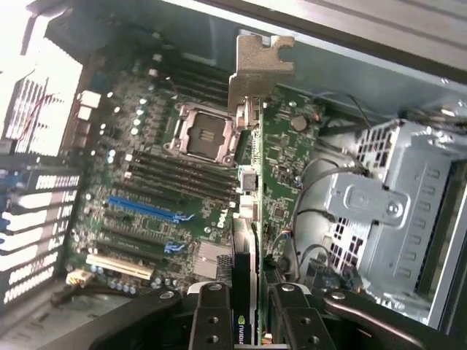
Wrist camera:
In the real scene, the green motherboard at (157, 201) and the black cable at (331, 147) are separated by 25.0 cm, point to point.
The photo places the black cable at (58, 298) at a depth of 31.9 cm.
